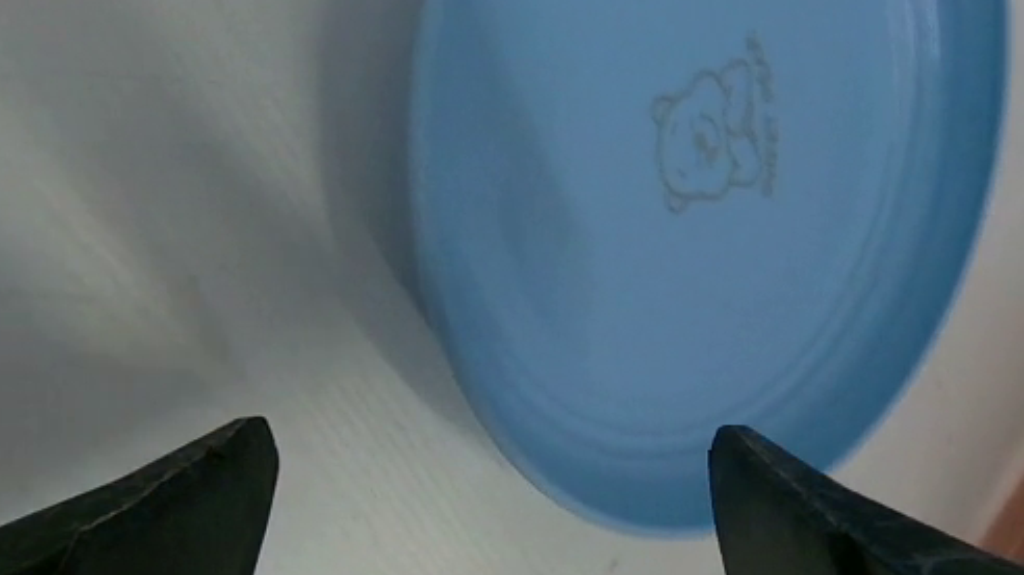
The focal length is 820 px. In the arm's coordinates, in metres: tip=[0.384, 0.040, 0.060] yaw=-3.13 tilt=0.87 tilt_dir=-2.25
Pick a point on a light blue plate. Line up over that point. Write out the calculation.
Light blue plate: pixel (710, 76)
Where the gripper would land: (381, 387)
Offset right in the picture ≈ 0.091 m
Offset up in the picture ≈ 0.069 m
Picture right, in the arm's axes = (cos(yaw), sin(yaw)) = (cos(-3.13), sin(-3.13)) = (-1.000, -0.012)
Picture up, in the arm's axes = (-sin(yaw), cos(yaw)) = (0.012, -1.000)
Move = offset right * picture right + offset up * picture up = 0.091 * (-1.000, -0.012) + 0.069 * (0.012, -1.000) = (-0.090, -0.070) m
Target = tip + move = (0.384, 0.040) + (-0.090, -0.070) = (0.294, -0.030) m
Distance to move = sqrt((-0.090)^2 + (-0.070)^2) = 0.114 m
Lined up before moving (within 0.02 m)? 0.114 >= 0.02, so no
